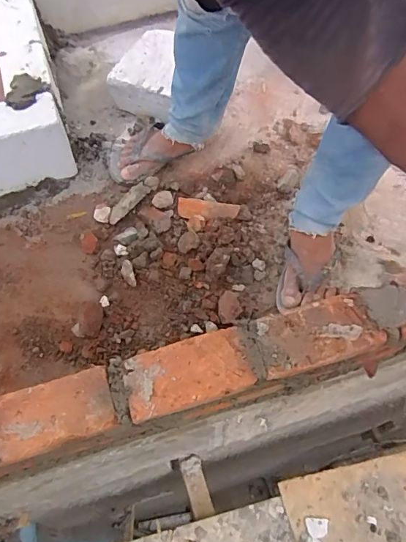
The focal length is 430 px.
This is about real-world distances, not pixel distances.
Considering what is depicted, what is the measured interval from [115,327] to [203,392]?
0.257 m

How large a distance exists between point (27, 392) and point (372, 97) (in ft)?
1.849

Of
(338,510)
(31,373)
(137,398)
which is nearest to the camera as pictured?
(137,398)

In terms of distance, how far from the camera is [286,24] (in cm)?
30.4

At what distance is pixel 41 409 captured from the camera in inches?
23.70

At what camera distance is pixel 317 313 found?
2.156 feet

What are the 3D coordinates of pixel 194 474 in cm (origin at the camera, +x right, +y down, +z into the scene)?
(-2.5, 54.2, 115.9)

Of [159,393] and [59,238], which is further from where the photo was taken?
[59,238]

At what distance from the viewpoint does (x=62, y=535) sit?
6.093 feet

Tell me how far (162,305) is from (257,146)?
0.444m

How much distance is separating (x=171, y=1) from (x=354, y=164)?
2.748ft

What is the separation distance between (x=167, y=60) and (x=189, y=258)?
481 mm

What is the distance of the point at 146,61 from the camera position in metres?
1.003

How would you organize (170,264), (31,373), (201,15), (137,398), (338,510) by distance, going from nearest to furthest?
(137,398) < (201,15) < (31,373) < (170,264) < (338,510)

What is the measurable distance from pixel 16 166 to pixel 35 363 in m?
0.404

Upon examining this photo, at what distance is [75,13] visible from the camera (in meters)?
1.151

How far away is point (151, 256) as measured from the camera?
855 millimetres

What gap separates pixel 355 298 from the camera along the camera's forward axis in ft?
2.214

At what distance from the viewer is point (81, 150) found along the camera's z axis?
99.5 cm

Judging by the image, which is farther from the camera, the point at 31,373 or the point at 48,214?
the point at 48,214

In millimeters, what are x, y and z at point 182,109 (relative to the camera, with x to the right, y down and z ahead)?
(-43, -333, 896)

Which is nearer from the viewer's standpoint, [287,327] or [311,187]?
[287,327]

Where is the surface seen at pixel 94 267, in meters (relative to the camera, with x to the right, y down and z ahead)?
(-0.223, -0.007, 0.872)
